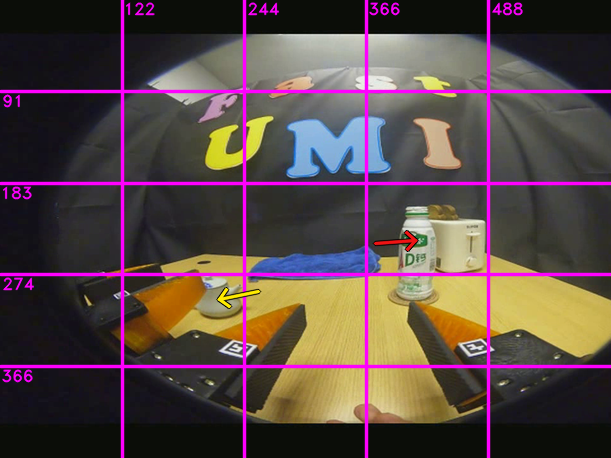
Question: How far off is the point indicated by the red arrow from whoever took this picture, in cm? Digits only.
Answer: 27.0

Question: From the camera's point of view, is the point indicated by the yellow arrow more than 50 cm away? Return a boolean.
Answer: False

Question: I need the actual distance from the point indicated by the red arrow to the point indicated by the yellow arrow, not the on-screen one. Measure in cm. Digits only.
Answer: 33.9

